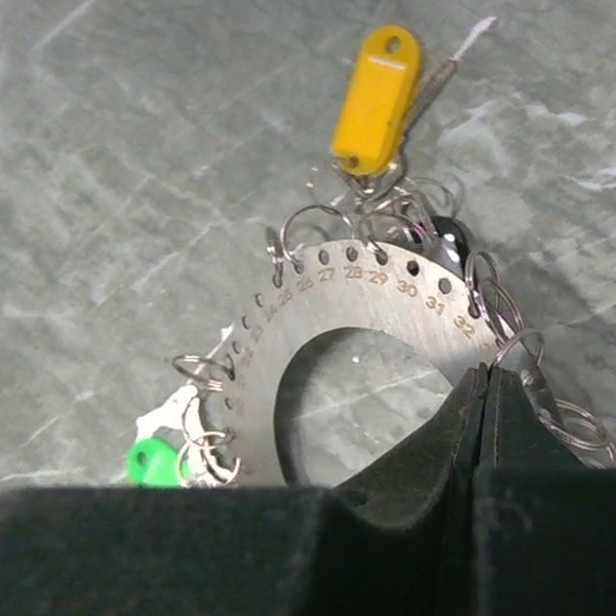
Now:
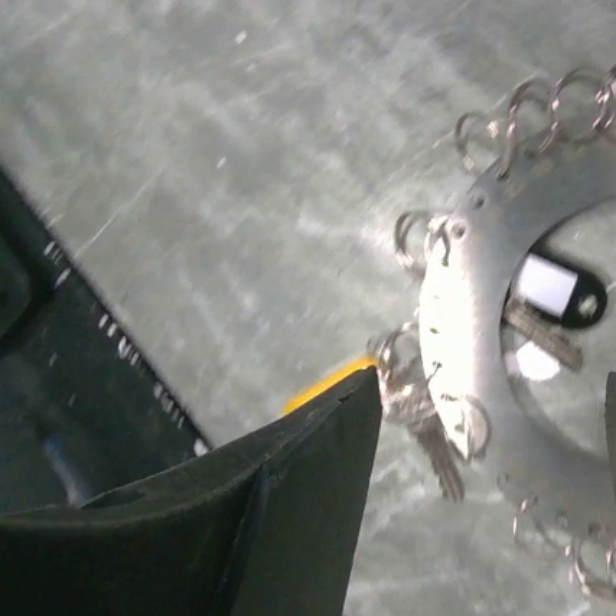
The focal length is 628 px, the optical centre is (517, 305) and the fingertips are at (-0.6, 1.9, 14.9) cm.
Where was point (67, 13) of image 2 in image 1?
out of view
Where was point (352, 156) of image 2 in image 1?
[36, 252]
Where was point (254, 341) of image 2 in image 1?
out of view
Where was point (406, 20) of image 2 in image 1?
[61, 141]
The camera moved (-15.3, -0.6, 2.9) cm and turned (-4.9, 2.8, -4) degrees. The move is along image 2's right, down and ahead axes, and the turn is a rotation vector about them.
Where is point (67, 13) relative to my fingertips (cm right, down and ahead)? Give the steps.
Same point in image 1: out of view, so can't triangulate
Depth ≈ 23.7 cm
Right of the camera ≈ -17.3 cm
Down from the camera ≈ -11.2 cm
Offset = (right, down, depth) − fingertips = (-17.3, -11.2, 23.7) − (-0.6, 1.9, 14.9) = (-16.7, -13.1, 8.8) cm
Would the fingertips close on that exact spot? no
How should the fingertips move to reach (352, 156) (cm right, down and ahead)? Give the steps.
Same point in image 1: (36, 252)
Lens distortion: small
With the camera's turn undone = (36, 252) rotated by (4.9, -2.8, 4) degrees = (-15, 158)
Disparity in x = -15 − 352 = -367 px
Pixels from centre = -15 − 517 = -532 px
Depth = (focal length × move right − pixels from centre × move ahead) / disparity = (628 × (-15.3) − (-532) × 2.9) / (-367) = (-9608.4 − (-1542.8)) / (-367) = -8065.6 / (-367) = 22.0 cm
Right of the camera = (x − centre x) × depth / focal length = (352 − 517) × 22.0 / 628 = -5.8 cm
Down from the camera = (y − centre y) × depth / focal length = (156 − 305) × 22.0 / 628 = -5.2 cm
Offset = (right, down, depth) − fingertips = (-5.8, -5.2, 22.0) − (-0.6, 1.9, 14.9) = (-5.2, -7.1, 7.1) cm
Would the fingertips close on that exact spot? no
